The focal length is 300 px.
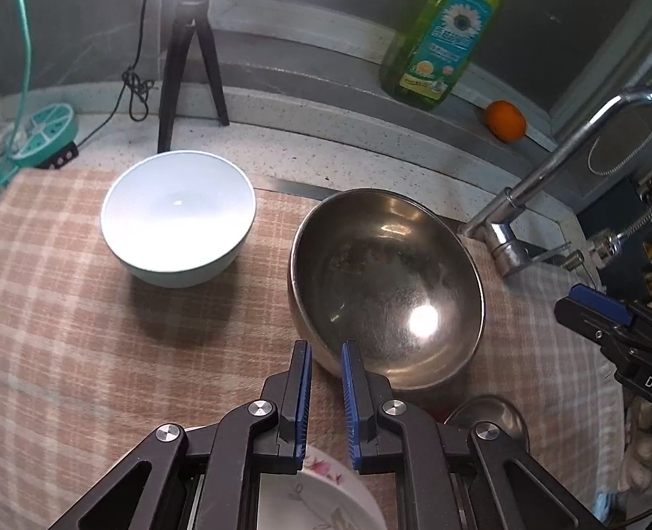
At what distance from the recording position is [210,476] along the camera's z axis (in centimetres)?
5.0

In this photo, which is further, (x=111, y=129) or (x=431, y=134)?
(x=431, y=134)

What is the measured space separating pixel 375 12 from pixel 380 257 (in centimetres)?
38.6

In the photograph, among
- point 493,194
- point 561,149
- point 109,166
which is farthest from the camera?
point 493,194

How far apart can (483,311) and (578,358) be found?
0.30 meters

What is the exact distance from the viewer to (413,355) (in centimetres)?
20.1

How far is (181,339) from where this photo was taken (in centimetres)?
19.5

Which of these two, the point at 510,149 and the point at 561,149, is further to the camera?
the point at 510,149

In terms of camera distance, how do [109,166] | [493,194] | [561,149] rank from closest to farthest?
[561,149], [109,166], [493,194]

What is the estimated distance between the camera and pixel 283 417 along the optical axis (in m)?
0.07

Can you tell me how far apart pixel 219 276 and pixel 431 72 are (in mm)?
331

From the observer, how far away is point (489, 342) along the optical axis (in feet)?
0.90

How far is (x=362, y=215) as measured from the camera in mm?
222

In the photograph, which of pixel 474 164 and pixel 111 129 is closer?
pixel 111 129

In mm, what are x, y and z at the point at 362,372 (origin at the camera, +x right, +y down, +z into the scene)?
(12, 36, 96)

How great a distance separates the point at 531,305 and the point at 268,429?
375 mm

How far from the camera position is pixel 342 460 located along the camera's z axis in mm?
187

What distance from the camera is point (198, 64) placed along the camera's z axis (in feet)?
0.93

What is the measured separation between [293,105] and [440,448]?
380 millimetres

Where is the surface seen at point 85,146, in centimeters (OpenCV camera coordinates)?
(-30.9, -15.4, 27.6)

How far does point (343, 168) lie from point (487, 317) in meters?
0.25

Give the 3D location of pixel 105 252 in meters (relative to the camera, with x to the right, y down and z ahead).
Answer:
(-0.183, -0.012, 0.203)

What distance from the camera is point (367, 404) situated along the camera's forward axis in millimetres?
79
